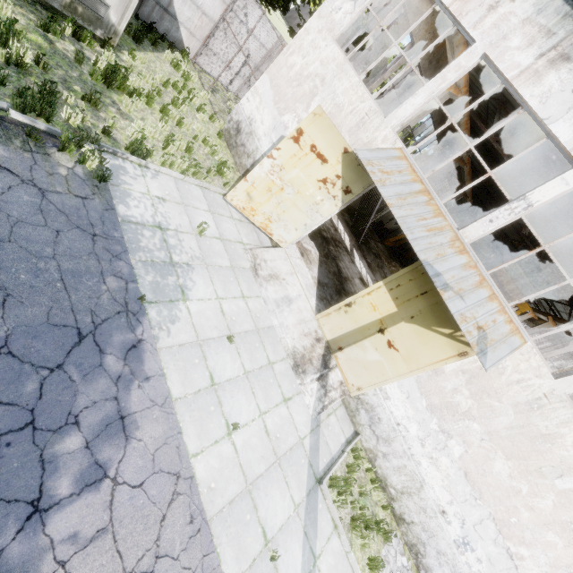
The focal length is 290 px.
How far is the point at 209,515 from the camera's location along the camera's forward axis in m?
4.75

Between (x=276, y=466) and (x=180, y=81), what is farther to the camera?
(x=180, y=81)

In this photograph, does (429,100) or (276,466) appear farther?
(429,100)

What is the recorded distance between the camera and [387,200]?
23.4 ft

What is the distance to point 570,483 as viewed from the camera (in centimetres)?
646

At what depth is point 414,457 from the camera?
8242 millimetres

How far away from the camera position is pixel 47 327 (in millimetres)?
4305

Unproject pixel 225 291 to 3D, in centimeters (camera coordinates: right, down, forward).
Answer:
(-165, 13, 772)

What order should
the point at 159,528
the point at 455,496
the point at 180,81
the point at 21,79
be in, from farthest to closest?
1. the point at 180,81
2. the point at 455,496
3. the point at 21,79
4. the point at 159,528

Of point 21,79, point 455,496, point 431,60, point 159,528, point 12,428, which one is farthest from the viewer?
point 431,60

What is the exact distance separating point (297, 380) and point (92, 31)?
12.1 m

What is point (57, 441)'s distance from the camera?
3787 millimetres

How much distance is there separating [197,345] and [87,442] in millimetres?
2527

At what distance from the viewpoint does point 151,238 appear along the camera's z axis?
6668 millimetres

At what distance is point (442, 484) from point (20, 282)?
10568 millimetres

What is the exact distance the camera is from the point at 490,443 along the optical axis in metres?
7.28

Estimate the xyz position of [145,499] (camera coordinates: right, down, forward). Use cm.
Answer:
(-207, 312, 421)

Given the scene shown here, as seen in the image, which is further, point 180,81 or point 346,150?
point 180,81

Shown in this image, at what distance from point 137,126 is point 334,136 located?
5.58 meters

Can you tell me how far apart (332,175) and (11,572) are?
9.53 meters

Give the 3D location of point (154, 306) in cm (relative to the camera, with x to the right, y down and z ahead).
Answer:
(-270, 41, 586)

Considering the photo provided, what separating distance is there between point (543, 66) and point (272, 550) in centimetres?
1188

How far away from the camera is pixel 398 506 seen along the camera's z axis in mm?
8484
